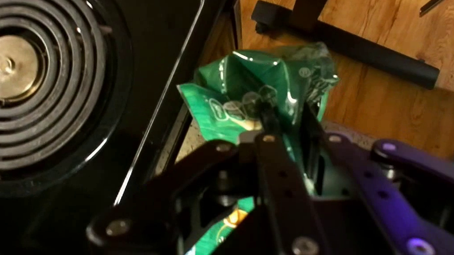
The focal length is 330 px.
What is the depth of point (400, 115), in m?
1.15
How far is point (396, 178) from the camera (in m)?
0.12
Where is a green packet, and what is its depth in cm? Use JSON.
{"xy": [283, 76], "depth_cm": 16.1}
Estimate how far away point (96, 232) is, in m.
0.08
